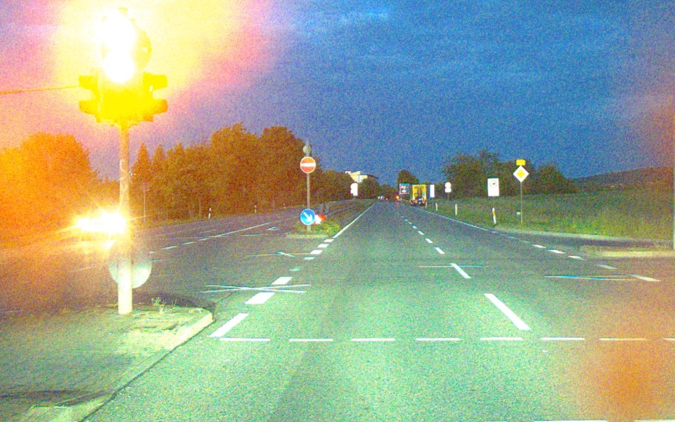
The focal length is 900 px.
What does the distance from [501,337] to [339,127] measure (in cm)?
2579

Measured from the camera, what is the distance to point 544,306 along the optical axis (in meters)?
12.8

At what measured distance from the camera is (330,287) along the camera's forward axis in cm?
1560

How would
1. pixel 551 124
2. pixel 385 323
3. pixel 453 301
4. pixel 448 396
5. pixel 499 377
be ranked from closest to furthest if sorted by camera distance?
pixel 448 396
pixel 499 377
pixel 385 323
pixel 453 301
pixel 551 124

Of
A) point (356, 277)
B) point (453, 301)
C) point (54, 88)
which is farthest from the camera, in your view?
point (54, 88)

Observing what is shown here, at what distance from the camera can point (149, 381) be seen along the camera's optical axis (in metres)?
7.64

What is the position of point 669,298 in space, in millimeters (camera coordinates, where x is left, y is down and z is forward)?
(-5273, 1331, 13977)

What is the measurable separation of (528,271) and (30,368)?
506 inches

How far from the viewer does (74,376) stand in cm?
779

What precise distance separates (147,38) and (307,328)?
3861 mm

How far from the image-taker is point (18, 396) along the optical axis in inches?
269

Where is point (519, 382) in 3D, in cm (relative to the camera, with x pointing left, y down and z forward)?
(-152, 137, 744)

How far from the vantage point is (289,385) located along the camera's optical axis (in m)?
7.36

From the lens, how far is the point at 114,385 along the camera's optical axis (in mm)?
7427

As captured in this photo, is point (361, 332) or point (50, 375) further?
point (361, 332)

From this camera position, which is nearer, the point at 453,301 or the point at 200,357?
the point at 200,357

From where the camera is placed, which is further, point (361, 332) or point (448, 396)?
point (361, 332)

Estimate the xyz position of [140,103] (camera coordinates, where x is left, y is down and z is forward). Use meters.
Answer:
(2.33, -1.21, 10.77)

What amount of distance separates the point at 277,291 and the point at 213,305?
2270mm

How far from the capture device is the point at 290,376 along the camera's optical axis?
7.84 meters

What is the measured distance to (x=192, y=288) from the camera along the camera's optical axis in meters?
15.8

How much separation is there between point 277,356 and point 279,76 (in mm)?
26627

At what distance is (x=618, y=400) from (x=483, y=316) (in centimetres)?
489
